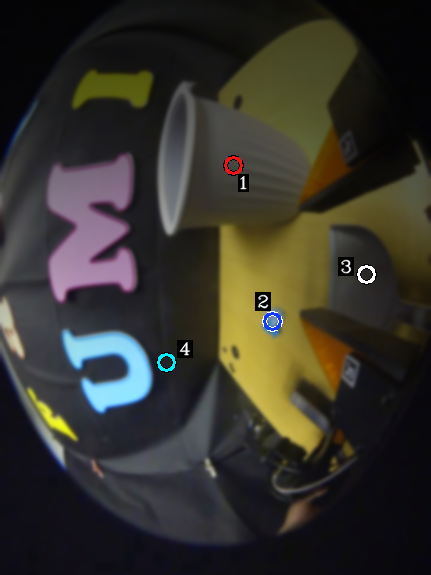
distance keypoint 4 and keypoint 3 about 68.3 centimetres
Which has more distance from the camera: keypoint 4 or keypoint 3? keypoint 4
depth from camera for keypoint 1 about 18.5 centimetres
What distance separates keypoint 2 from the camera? about 40.8 centimetres
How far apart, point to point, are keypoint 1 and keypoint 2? about 33.3 centimetres
